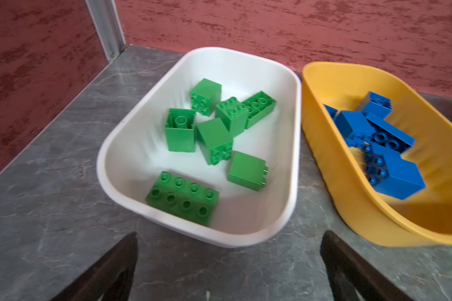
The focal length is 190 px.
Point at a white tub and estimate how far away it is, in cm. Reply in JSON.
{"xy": [252, 215], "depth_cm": 19.3}
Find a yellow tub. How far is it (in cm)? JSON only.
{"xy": [447, 215], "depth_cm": 20.7}
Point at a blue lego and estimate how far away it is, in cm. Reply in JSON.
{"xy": [376, 104], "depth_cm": 27.3}
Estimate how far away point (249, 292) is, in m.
0.16
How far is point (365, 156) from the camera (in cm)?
25.6
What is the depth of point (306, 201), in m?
0.21
